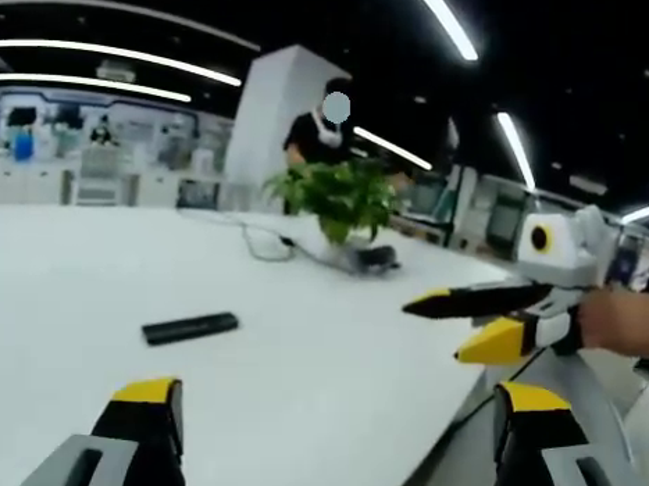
Prompt: What's the distance to point <317, 190> from the camera position? Roughly is fine.
Response: 82 cm

Prompt: Find the distance between the white pillar at <264, 115> and the camera. Roughly is fine.
Response: 319 cm

Prompt: The slim black rectangular remote control at <189, 328> and the leafy green potted plant at <341, 193>: which is further from the camera?
Response: the leafy green potted plant

Prompt: Can you tell how far point <363, 4> is from the camera? Roughly is fine.
Response: 234 cm

